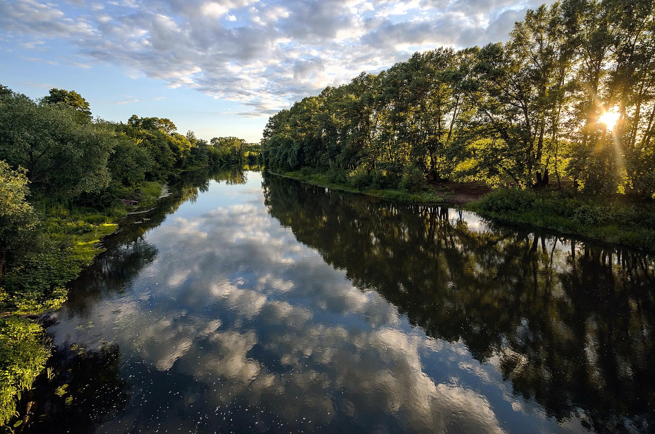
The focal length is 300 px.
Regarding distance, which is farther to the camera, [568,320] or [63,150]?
[63,150]

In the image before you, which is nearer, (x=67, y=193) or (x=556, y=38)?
(x=67, y=193)

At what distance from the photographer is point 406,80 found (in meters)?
42.7

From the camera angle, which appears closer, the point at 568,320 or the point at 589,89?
the point at 568,320

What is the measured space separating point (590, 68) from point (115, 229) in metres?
43.1

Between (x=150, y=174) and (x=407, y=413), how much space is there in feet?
204

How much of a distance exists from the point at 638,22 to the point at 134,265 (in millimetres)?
39486

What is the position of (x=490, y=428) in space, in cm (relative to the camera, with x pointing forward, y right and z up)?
(762, 414, -535)

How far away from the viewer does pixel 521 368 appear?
9.74 meters

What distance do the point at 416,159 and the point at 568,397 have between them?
3741cm

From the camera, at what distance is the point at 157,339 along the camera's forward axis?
36.2 feet

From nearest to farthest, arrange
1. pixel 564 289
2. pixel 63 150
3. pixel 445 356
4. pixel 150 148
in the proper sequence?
1. pixel 445 356
2. pixel 564 289
3. pixel 63 150
4. pixel 150 148

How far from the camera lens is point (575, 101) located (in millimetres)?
26359

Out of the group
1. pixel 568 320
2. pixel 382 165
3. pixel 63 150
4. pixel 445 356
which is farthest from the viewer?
pixel 382 165

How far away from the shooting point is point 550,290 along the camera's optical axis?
14.8m

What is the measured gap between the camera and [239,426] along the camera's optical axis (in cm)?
755

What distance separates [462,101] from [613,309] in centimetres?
3426

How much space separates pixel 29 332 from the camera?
1020cm

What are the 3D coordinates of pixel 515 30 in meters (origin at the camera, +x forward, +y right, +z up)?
(29.66, 18.51, 18.40)

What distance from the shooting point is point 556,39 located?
27.8 meters

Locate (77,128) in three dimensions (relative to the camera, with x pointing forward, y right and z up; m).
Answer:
(20.62, -17.11, 6.04)

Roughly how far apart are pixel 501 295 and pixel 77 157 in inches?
1028

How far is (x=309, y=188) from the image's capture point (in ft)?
185
